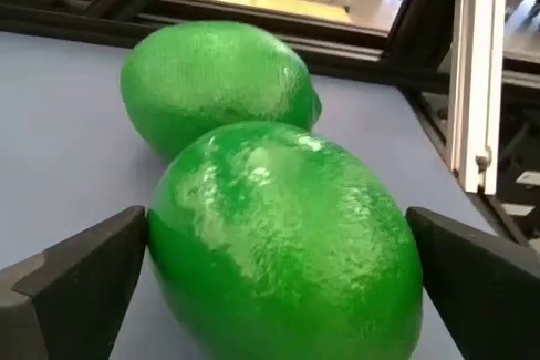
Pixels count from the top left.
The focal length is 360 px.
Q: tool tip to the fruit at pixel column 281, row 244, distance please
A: 0.032 meters
